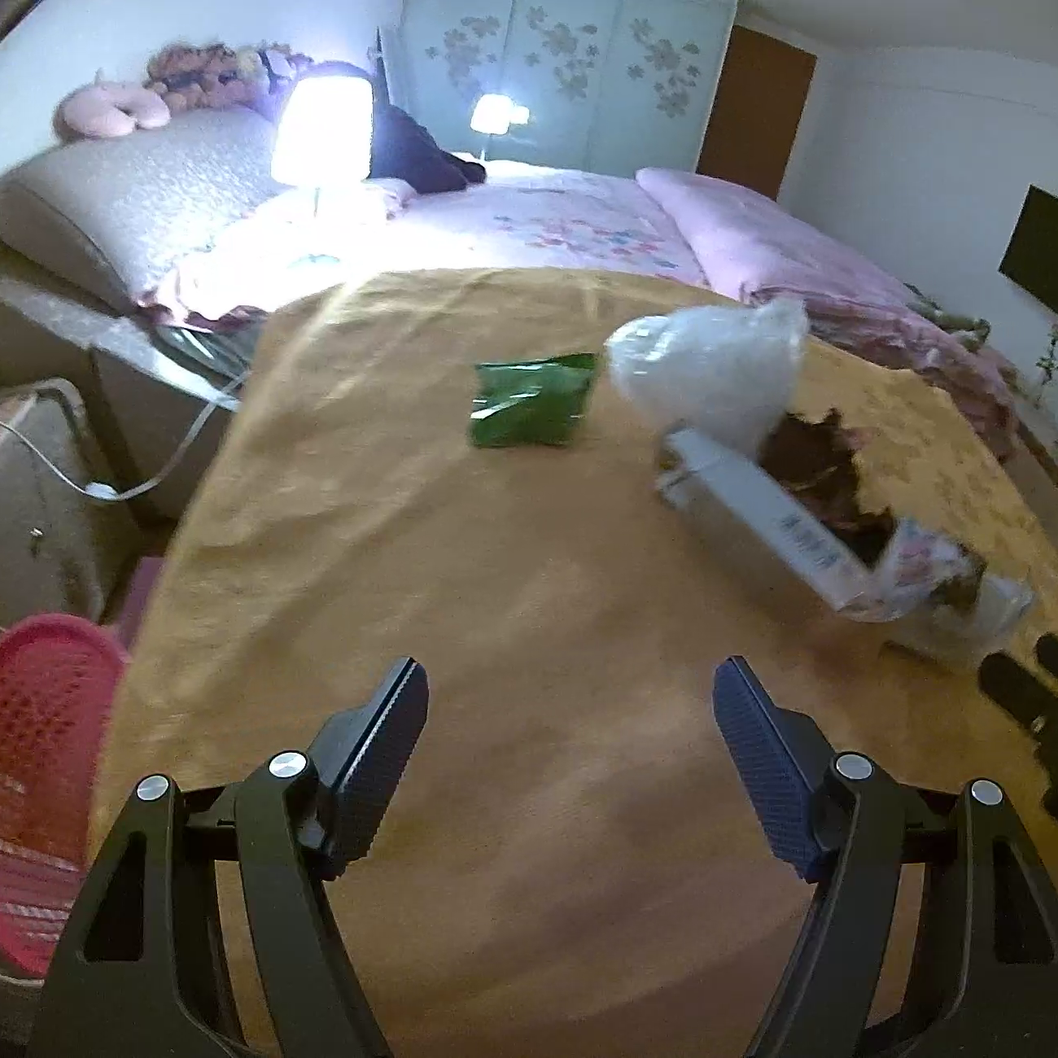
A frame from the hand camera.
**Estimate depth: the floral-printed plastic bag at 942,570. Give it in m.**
about 0.165 meters

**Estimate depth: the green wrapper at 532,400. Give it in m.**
about 0.216 meters

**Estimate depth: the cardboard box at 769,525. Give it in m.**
about 0.175 meters

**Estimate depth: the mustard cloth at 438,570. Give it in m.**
about 0.172 meters

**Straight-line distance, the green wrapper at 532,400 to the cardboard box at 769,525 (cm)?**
about 11.4 centimeters

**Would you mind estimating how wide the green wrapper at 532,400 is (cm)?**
about 5.4 centimeters

